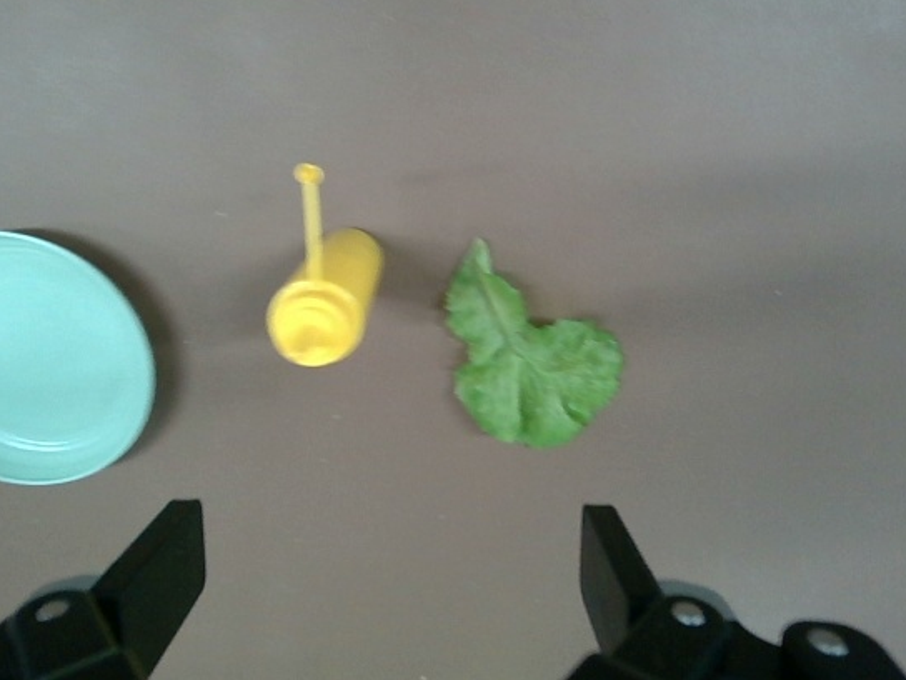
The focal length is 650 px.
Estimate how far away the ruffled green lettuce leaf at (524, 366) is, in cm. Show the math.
Actual size ≈ 14.5 cm
Endpoints: (444, 308), (594, 416)
Size in the image = sqrt((594 - 444)^2 + (416 - 308)^2) = 185 px
Distance from the camera = focal length * actual size / size in the image = 650 * 14.5 / 185 = 50.9 cm
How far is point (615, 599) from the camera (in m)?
0.117
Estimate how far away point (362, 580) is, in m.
0.545
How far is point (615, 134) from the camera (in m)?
0.443
